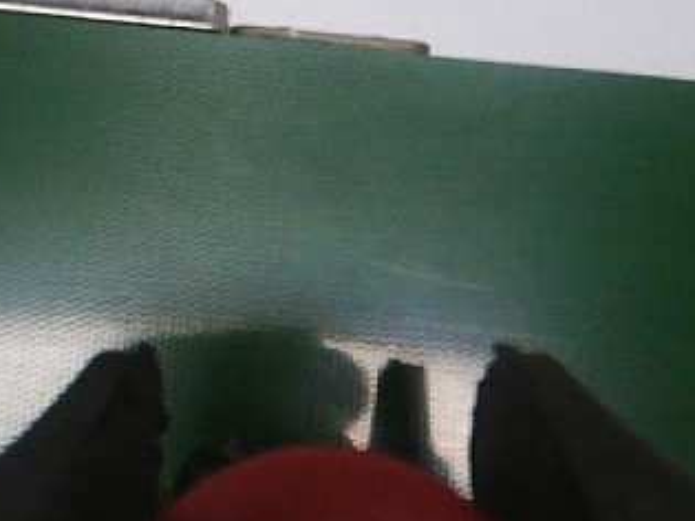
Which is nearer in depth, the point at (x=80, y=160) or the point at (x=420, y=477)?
The point at (x=420, y=477)
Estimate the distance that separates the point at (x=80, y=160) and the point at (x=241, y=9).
About 90 mm
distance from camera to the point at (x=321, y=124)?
About 171 mm
